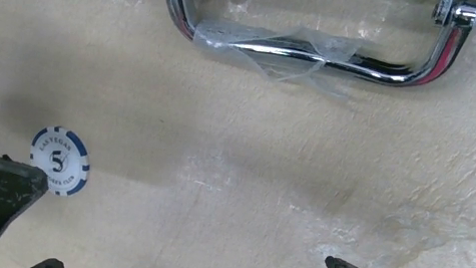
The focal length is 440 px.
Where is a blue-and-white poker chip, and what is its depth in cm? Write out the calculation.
Position in the image: (58, 153)
Edges: (41, 129), (81, 188)
Span in the image = √((81 − 41)² + (188 − 129)²) = 71 px
True span ≈ 4.0 cm
Distance from the camera = focal length × true span / span in the image = 440 × 4.0 / 71 = 24.8 cm
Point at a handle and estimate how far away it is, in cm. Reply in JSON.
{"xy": [289, 50], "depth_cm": 17.4}
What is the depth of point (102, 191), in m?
0.244
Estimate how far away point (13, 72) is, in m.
0.245
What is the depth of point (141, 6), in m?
0.205
